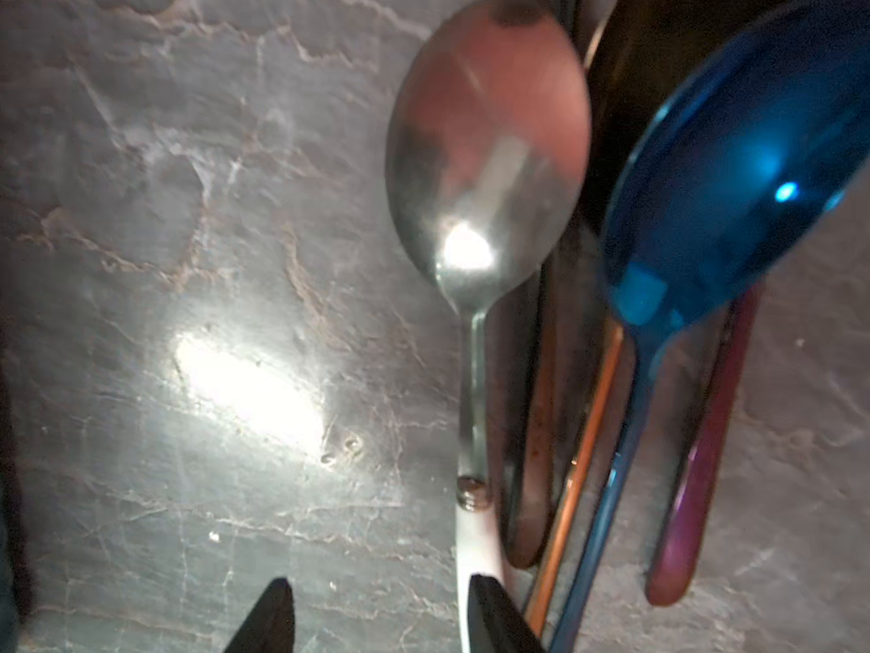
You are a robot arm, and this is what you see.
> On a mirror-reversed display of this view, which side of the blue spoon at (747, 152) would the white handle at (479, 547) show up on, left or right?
right
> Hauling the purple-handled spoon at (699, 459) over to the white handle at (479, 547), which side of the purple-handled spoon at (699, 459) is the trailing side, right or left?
right
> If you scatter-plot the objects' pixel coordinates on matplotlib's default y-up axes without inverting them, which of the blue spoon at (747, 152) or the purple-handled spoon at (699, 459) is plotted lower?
the blue spoon
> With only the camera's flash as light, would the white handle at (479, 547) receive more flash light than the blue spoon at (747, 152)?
no
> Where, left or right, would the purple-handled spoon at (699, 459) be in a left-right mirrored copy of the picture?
left
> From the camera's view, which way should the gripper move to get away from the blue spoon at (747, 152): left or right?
left
